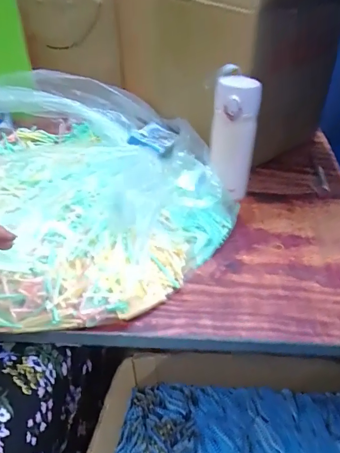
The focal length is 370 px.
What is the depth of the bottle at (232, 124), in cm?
58.0
